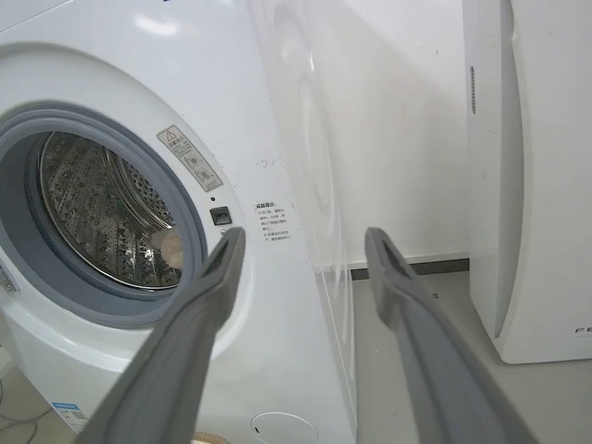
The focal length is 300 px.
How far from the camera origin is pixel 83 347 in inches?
20.48

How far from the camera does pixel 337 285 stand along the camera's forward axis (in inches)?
21.47

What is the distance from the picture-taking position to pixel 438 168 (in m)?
0.780

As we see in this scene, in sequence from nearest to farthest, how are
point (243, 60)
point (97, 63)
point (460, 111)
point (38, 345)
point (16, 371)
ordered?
point (243, 60) < point (97, 63) < point (38, 345) < point (460, 111) < point (16, 371)

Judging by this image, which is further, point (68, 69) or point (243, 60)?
point (68, 69)

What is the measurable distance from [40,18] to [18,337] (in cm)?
52.2

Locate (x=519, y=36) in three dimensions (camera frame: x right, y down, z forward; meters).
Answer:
(0.276, -0.229, 0.357)

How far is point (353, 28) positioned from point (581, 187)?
21.90 inches

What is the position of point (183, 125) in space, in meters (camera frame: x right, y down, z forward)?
(-0.120, -0.103, 0.321)

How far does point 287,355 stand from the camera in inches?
16.51

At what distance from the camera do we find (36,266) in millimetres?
472

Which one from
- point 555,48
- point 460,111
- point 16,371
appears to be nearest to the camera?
point 555,48

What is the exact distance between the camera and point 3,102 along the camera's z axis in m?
0.346

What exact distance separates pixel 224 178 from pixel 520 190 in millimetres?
452

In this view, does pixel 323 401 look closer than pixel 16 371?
Yes

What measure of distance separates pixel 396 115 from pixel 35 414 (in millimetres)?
1210

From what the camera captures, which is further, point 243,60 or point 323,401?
point 323,401

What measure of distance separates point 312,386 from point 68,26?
0.519m

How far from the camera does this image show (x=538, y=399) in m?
0.529

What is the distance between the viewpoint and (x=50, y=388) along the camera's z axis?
57.5cm

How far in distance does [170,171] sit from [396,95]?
0.597 m

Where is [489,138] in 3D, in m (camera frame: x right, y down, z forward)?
(0.314, -0.136, 0.482)

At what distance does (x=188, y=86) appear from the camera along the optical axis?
0.934 ft
